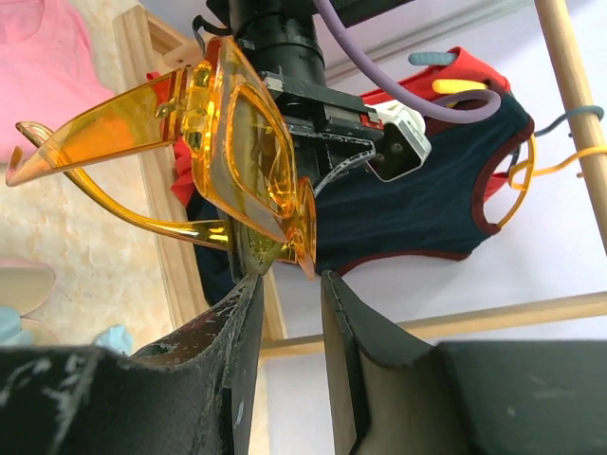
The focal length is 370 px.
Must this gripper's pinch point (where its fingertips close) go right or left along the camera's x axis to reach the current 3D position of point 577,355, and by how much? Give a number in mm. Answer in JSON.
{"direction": "right", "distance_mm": 29}

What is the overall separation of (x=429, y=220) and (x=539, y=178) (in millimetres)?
221

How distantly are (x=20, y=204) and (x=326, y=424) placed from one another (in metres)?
0.562

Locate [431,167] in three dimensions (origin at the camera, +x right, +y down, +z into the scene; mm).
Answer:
(145, -72, 420)

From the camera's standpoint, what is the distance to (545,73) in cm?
67.1

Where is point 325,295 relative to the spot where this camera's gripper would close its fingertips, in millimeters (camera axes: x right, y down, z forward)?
(11, 2, -23)

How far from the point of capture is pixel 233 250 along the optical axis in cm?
19.2

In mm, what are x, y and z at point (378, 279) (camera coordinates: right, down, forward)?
(139, 89, 685)

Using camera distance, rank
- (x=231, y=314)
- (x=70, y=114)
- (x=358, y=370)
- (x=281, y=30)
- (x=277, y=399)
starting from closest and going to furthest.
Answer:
(x=358, y=370) → (x=231, y=314) → (x=281, y=30) → (x=70, y=114) → (x=277, y=399)

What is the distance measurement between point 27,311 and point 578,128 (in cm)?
62.2

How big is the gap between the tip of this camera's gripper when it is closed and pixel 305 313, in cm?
60.2

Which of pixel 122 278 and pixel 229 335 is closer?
pixel 229 335

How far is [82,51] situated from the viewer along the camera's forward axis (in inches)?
18.06

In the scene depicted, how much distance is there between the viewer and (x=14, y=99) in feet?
1.189

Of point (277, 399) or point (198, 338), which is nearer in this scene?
point (198, 338)

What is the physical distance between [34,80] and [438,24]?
28.18 inches

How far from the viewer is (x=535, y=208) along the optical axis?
0.606 metres

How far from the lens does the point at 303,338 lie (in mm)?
589

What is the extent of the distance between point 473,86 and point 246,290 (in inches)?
12.07

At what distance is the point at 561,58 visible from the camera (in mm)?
440

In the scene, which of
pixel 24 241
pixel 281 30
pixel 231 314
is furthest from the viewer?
pixel 24 241

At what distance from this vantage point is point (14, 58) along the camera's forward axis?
0.380 meters

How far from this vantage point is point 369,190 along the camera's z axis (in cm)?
47.7

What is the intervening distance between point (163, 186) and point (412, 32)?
1.984 ft

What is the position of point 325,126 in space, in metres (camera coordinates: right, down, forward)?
(0.013, -0.060, 0.214)

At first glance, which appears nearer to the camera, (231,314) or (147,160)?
(231,314)

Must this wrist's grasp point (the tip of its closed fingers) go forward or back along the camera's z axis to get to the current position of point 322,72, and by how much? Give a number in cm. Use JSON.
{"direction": "forward", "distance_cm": 8.7}
